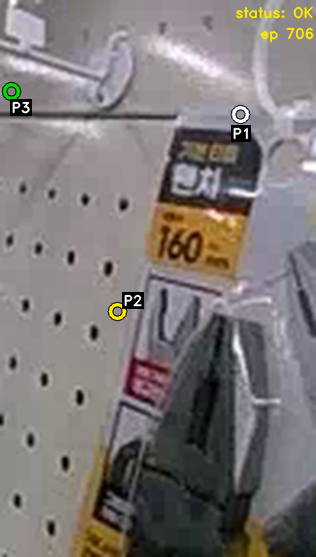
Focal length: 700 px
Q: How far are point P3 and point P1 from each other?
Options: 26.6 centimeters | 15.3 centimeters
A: 26.6 centimeters
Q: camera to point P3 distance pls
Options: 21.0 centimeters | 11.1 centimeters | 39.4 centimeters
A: 39.4 centimeters
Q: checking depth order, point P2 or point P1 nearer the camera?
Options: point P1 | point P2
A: point P1
